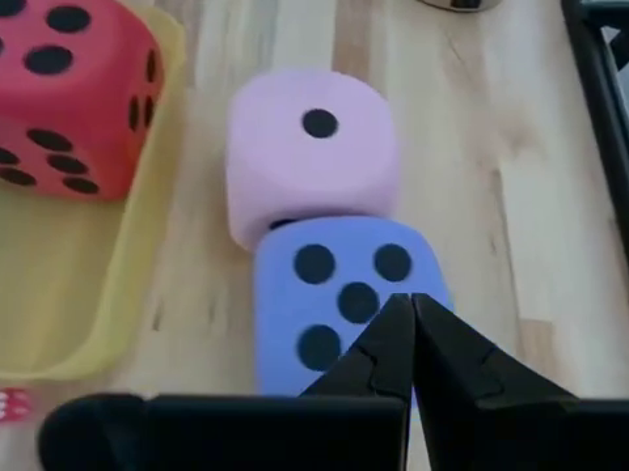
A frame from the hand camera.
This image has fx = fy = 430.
1. Filling the blank in 'the pink die at (312, 149) is to the ___ of the red die at (57, 67)', which word makes it false, left or right?
(A) right (B) left
(B) left
2. If someone at the camera is told to take the leftmost of the two, which do they pick, the red die at (57, 67) or the pink die at (312, 149)?
(A) the pink die (B) the red die
(B) the red die
3. If a pan meant to centre the yellow tray at (53, 255) went the right way but far too far, which edge of the view would the yellow tray at (53, 255) drift toward, right or left?
(A) right (B) left
(A) right
